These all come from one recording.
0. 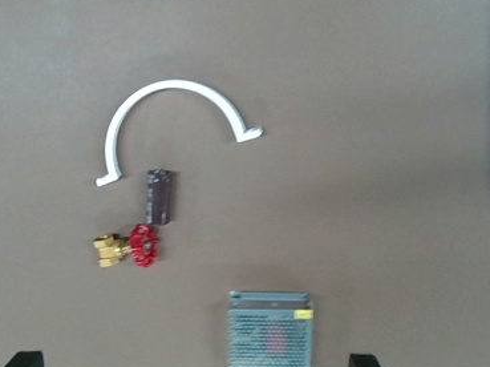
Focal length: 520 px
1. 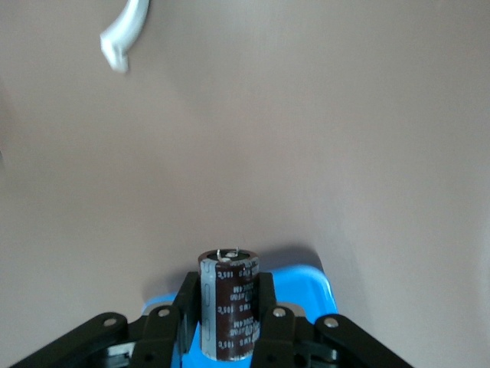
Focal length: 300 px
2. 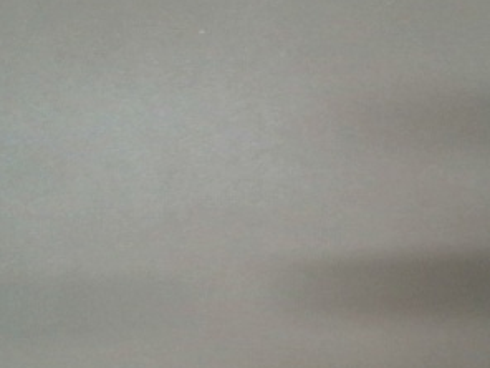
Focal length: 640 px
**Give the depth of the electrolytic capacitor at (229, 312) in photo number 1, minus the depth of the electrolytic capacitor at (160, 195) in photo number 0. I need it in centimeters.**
-46.3 cm

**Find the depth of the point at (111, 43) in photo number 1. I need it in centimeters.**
30.9 cm

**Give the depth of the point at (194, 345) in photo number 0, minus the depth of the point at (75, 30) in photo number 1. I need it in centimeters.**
33.4 cm

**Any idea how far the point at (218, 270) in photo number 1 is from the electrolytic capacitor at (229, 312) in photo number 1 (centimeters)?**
2.0 cm

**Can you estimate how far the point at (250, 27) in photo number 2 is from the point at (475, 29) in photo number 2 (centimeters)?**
11.7 cm

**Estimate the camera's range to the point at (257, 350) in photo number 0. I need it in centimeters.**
63.3 cm

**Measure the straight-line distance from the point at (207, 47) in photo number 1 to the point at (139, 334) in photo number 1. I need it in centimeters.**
30.0 cm

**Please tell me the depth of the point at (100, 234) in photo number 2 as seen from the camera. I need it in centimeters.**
37.0 cm

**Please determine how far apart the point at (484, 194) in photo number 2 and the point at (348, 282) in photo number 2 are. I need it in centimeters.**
8.6 cm

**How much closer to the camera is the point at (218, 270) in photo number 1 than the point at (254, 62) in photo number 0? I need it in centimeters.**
45.8 cm

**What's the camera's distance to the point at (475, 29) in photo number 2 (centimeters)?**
32.1 cm

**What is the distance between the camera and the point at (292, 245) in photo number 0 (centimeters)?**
63.5 cm

